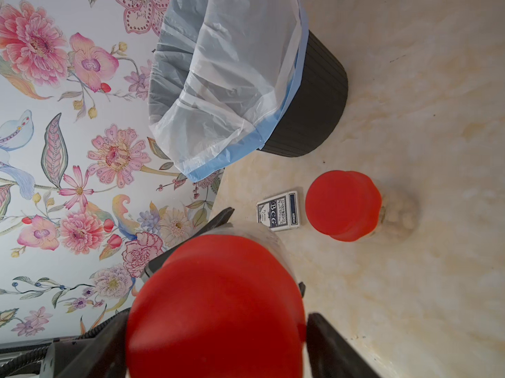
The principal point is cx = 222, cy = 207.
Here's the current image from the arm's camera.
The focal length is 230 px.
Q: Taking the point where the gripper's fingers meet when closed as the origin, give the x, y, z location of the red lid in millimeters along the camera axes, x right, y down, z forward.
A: (-2, -13, -19)
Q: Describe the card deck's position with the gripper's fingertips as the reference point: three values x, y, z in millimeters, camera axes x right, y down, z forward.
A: (119, -23, 360)
